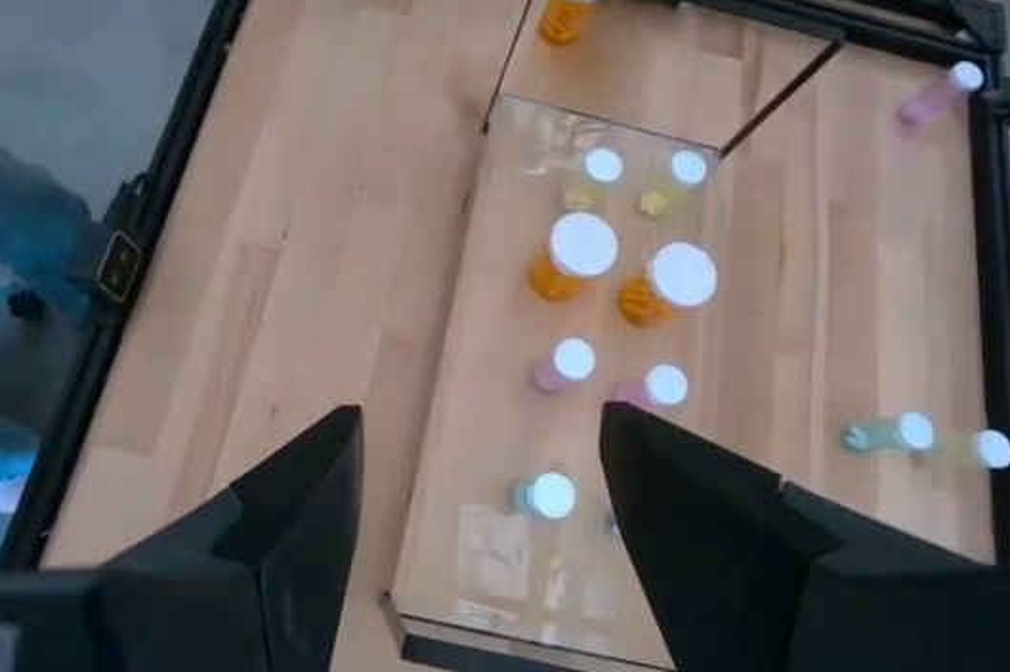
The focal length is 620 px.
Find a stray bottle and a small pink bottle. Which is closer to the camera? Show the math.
Stray bottle: pixel (676, 283), depth: about 40.7 cm
Small pink bottle: pixel (938, 98), depth: about 57.5 cm
Depths: 40.7 < 57.5
Answer: stray bottle
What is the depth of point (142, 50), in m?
1.44
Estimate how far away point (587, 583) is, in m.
0.41
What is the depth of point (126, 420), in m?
0.46
